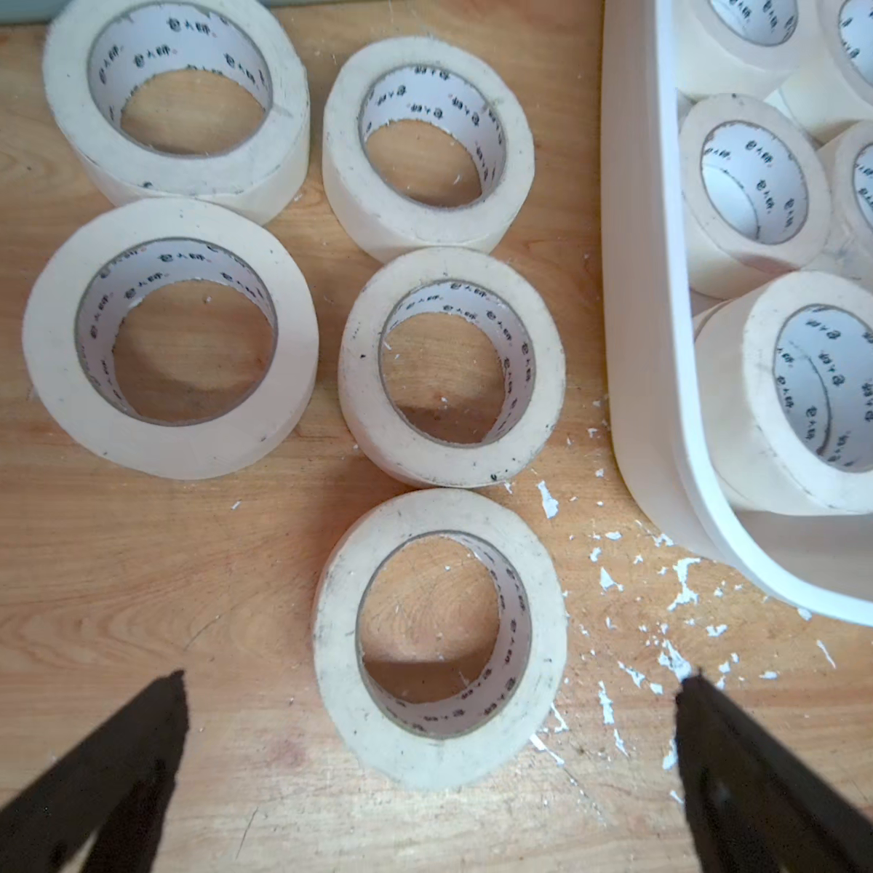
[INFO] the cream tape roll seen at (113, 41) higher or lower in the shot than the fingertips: higher
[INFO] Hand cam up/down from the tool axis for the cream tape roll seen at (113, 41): up
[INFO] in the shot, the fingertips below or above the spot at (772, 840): above
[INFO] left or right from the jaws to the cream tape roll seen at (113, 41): left
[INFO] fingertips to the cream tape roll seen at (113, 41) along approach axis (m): 0.21
